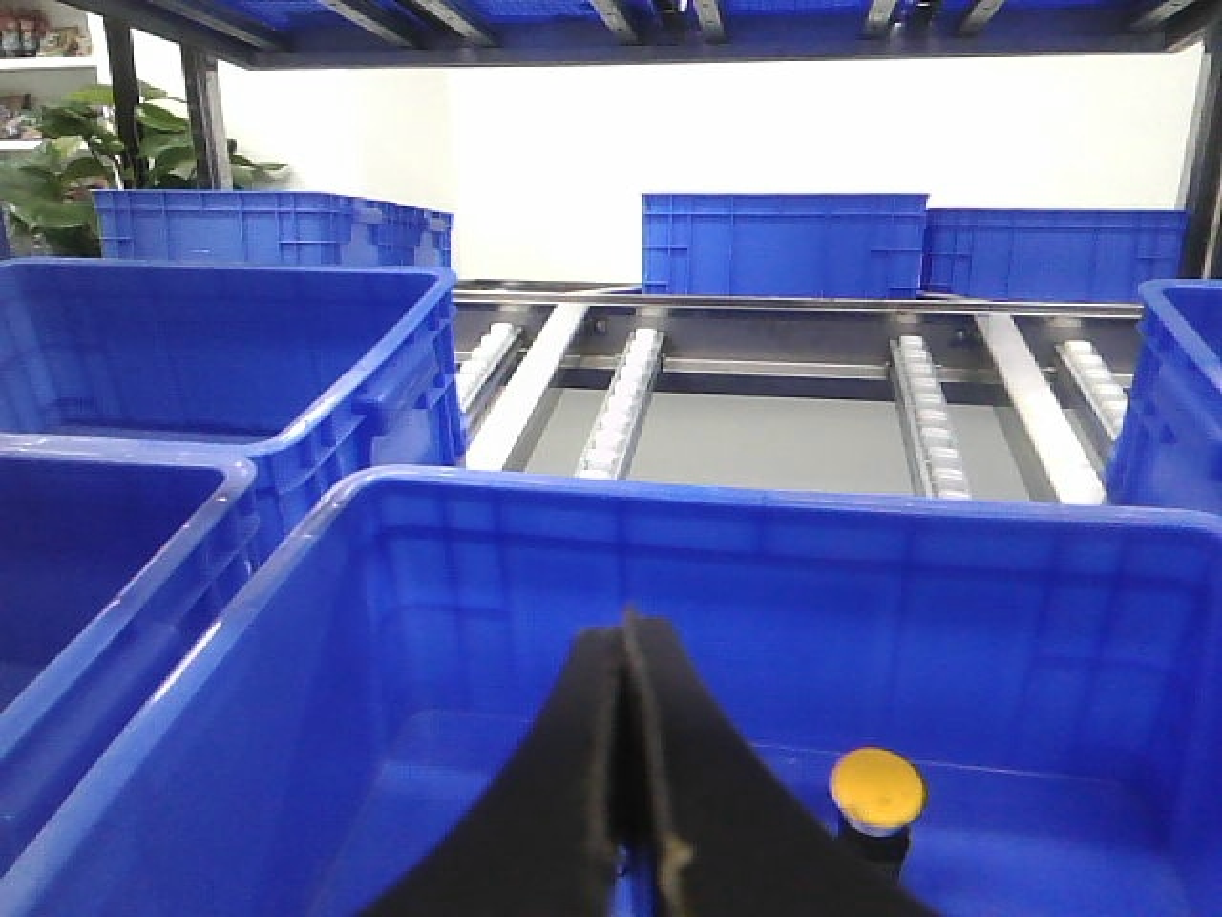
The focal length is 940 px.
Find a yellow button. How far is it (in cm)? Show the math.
Position in the image: (875, 784)
Opposite edges: (865, 826), (890, 752)
Span in pixels = √((890 - 865)² + (826 - 752)²) = 78 px
Actual span ≈ 3.5 cm
Distance = focal length · actual span / span in pixels = 940 · 3.5 / 78 = 42.2 cm
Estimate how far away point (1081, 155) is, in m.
2.004
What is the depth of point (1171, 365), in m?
0.623
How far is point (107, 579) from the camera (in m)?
0.549
